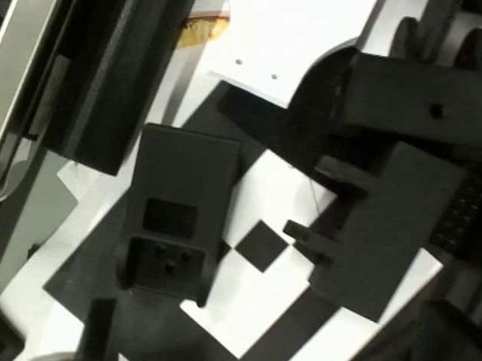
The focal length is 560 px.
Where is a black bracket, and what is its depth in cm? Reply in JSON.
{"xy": [186, 171], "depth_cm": 24.6}
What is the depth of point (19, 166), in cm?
27.6
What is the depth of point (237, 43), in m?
0.263
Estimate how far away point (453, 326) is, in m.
0.140
